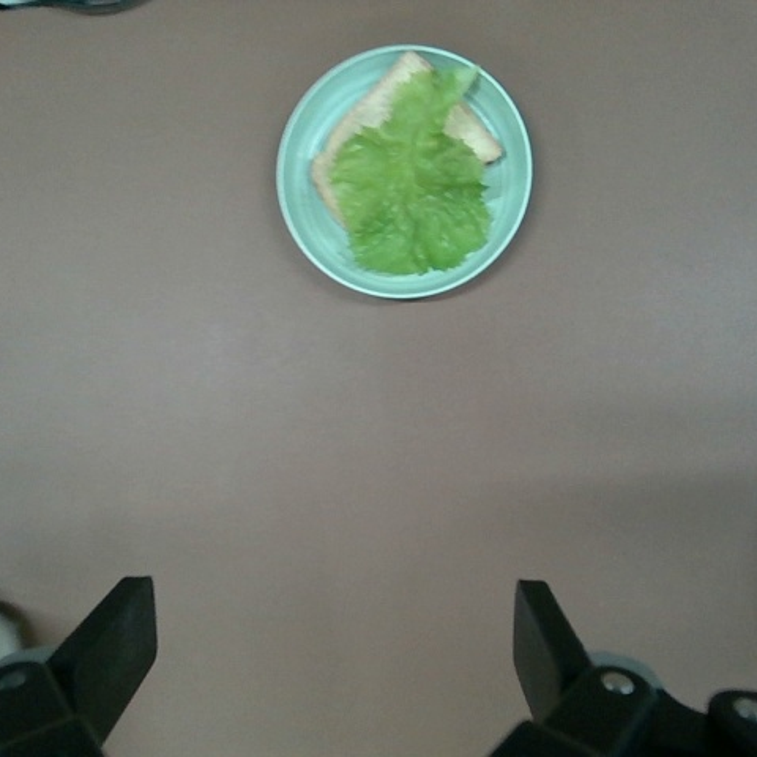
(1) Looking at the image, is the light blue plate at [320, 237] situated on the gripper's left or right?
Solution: I'm going with left.
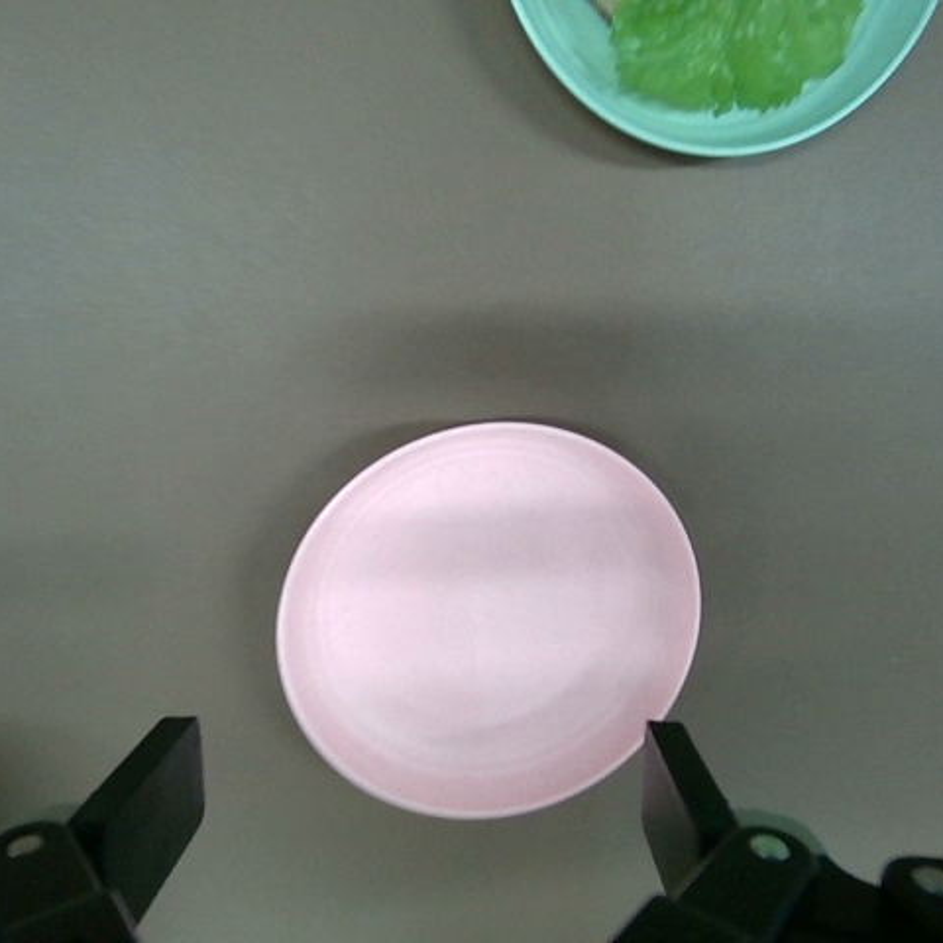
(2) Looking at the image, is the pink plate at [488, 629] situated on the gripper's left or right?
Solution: I'm going with right.
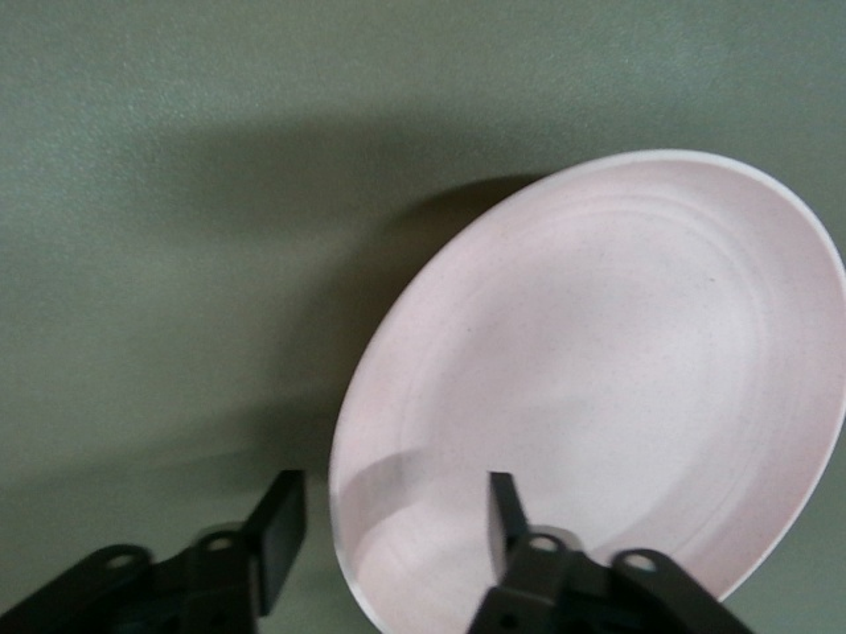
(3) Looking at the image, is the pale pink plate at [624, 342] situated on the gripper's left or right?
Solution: I'm going with right.
